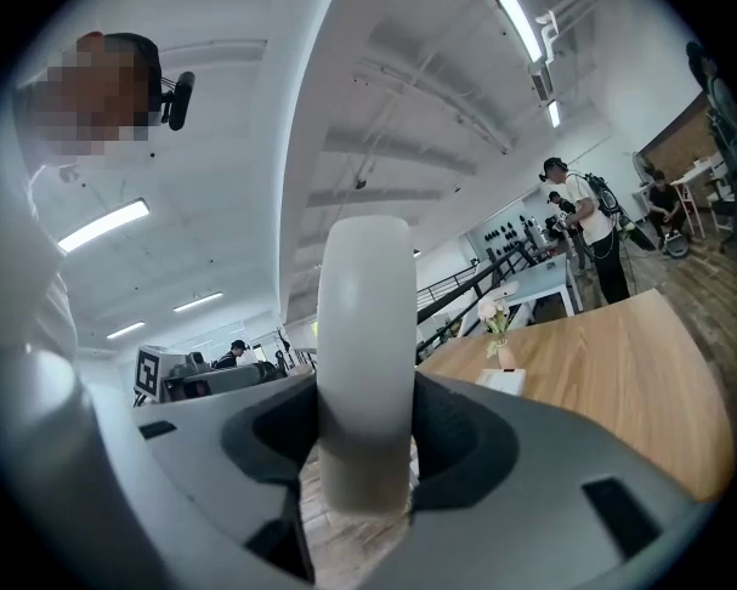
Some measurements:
need distance the surface at column 349, row 118 to the surface at column 253, row 374
Answer: 3.07 m
Can you measure the surface at column 527, row 307 to the surface at column 486, row 182?
Answer: 4.67 m
Need depth of the surface at column 221, row 180 from the camera.
Answer: 1.91 m
Along the viewing direction, how far away is the surface at column 486, row 182?
Answer: 4.59 m
Estimate the distance between the camera and the surface at column 527, row 307.
Answer: 2.17 m
Can you see whether the surface at column 304, row 239 or the surface at column 253, row 374 is farther from the camera?
Answer: the surface at column 304, row 239
So how far away from us is the surface at column 230, row 183 in this picture?
Answer: 2.05 m
depth of the surface at column 349, row 118
Answer: 1.90 m
